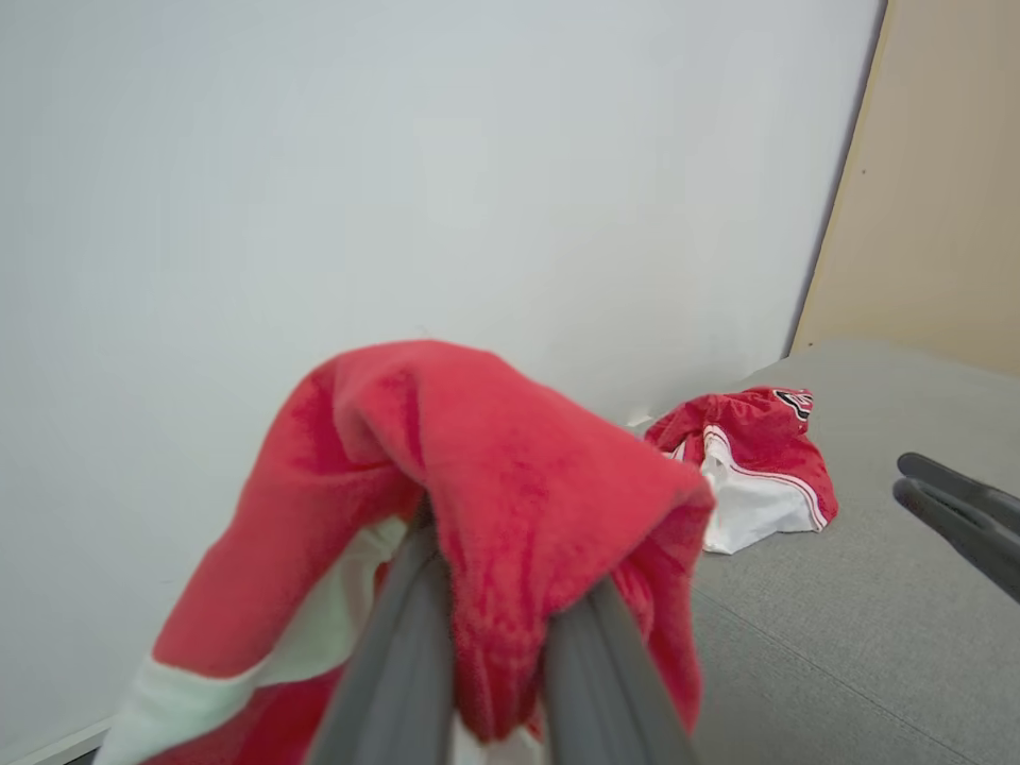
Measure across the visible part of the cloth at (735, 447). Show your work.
Real span ≈ 14.6 cm
Edge pixels: (722, 394), (759, 539)
Span in pixels = √((759 − 722)² + (539 − 394)²) = 150 px
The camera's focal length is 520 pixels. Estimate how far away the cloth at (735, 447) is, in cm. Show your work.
Distance from the camera = focal length × real span ÷ span in pixels = 520 × 14.6 ÷ 150 = 50.6 cm
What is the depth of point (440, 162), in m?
0.616
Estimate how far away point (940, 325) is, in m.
1.211
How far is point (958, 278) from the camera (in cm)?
116.1
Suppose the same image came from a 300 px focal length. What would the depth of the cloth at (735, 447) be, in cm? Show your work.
Distance from the camera = focal length × real span ÷ span in pixels = 300 × 14.6 ÷ 150 = 29.2 cm
